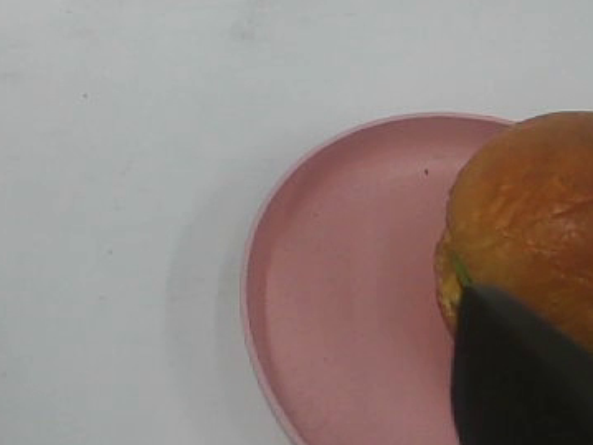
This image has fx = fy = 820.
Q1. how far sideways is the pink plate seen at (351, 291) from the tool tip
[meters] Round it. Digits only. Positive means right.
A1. 0.07

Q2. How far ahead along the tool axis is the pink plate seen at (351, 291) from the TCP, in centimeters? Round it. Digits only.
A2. 23

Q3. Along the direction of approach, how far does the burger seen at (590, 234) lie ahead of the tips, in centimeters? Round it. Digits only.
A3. 16

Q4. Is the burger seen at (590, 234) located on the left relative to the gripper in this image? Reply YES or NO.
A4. NO.

